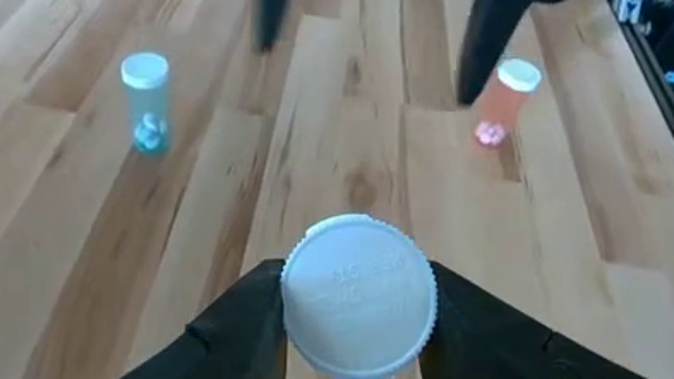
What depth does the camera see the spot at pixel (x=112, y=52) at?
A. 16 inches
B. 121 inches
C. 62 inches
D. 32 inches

A

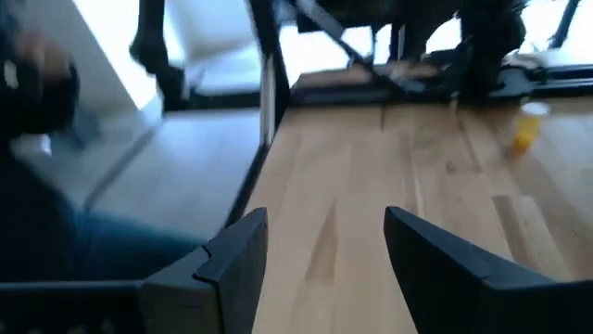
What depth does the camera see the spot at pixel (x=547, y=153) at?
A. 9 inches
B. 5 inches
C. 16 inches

C

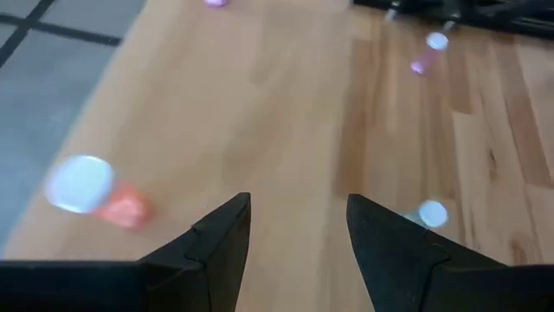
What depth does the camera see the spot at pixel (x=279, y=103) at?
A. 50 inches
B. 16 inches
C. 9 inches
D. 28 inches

C

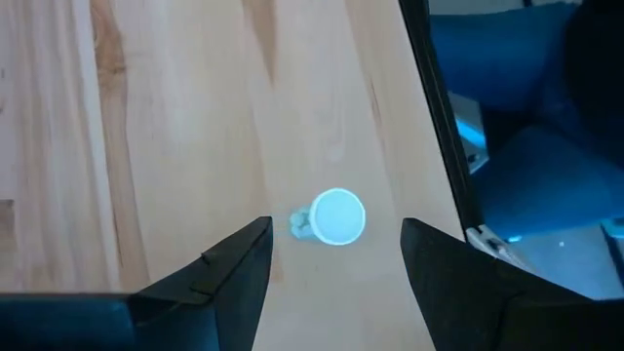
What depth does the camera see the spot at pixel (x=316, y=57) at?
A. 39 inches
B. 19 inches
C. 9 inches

C

